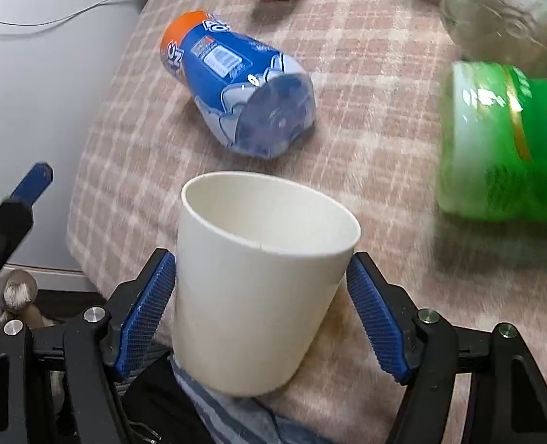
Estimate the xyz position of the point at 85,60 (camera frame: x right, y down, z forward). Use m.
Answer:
(-0.306, -0.251, 0.362)

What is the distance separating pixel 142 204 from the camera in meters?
0.26

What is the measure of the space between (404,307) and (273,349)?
0.05 metres

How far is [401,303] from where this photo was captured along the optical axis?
0.08 meters

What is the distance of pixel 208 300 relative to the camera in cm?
9.7

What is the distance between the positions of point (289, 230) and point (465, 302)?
0.314 ft

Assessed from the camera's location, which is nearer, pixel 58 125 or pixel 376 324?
pixel 376 324

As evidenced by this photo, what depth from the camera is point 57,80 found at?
13.36 inches

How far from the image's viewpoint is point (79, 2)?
302mm

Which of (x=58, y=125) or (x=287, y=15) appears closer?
(x=287, y=15)

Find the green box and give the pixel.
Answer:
[543, 152]

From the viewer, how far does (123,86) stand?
32.5 cm

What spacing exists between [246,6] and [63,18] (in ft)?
1.06

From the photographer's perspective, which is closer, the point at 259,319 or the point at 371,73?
the point at 259,319

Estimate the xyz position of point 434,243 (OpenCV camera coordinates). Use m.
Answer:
(0.080, 0.013, 0.134)

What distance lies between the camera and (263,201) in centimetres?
13.9

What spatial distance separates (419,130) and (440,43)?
0.199ft

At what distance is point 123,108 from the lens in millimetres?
308
